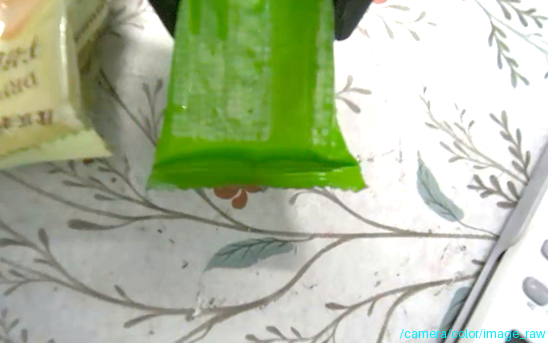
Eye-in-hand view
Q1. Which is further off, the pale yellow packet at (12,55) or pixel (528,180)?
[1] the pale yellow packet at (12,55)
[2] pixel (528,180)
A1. [2]

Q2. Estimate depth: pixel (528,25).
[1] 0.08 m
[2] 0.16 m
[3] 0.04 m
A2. [2]

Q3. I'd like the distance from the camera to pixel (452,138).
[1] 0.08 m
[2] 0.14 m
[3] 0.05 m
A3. [2]

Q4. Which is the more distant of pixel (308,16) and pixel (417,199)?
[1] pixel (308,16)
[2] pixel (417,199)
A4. [2]

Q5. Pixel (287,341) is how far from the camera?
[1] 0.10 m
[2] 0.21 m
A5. [1]

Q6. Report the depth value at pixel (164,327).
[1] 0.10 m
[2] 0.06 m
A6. [1]

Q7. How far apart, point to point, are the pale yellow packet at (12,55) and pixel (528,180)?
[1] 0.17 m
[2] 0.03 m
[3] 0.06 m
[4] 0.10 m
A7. [1]

